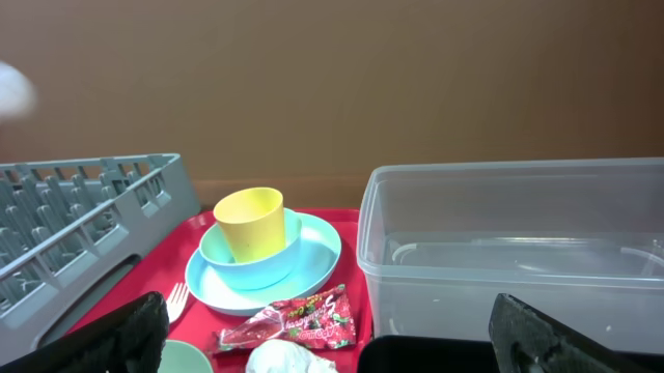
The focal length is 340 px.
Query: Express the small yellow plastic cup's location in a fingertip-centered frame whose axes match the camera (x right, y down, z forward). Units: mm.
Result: (-90, -6, 277)
